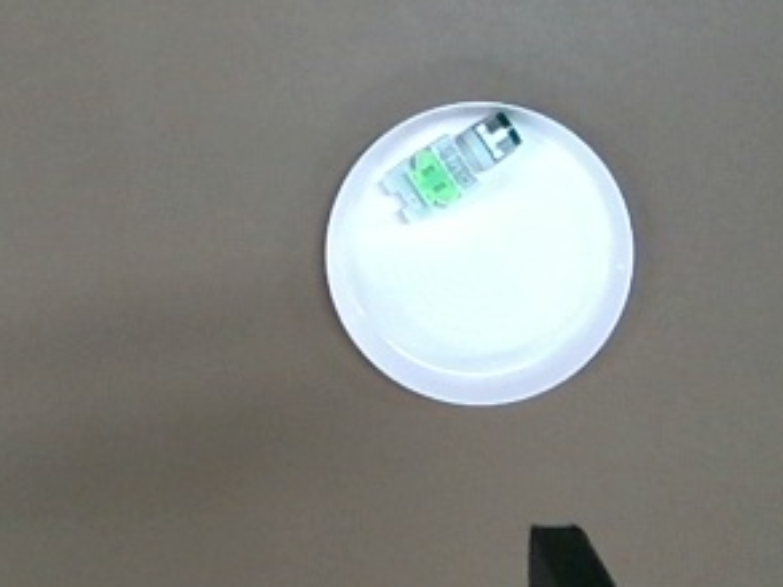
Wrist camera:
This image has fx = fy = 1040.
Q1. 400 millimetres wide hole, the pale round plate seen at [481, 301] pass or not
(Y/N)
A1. Y

